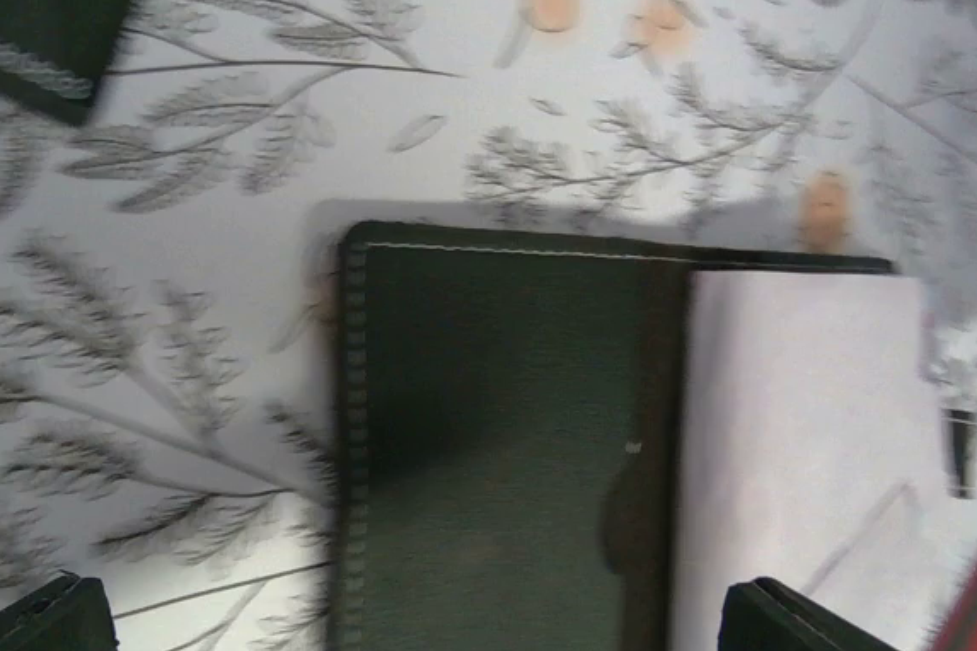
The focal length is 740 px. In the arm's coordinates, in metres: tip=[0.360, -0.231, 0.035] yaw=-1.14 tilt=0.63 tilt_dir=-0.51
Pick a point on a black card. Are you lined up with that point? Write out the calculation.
Black card: pixel (2, 12)
Where the gripper would land, going straight down: (341, 561)
Error right in the image ≈ -0.043 m
Error up in the image ≈ 0.078 m
Image right, in the arm's axes = (cos(yaw), sin(yaw)) = (cos(-1.14), sin(-1.14)) = (0.418, -0.909)
Image up, in the arm's axes = (-sin(yaw), cos(yaw)) = (0.909, 0.418)
Move = error right · image right + error up · image up = -0.043 · (0.418, -0.909) + 0.078 · (0.909, 0.418) = (0.053, 0.072) m
Target = tip + move = (0.360, -0.231) + (0.053, 0.072) = (0.413, -0.159) m
Distance to move = √(0.053² + 0.072²) = 0.089 m
Lined up (within 0.02 m)? 0.089 ≥ 0.02, so no
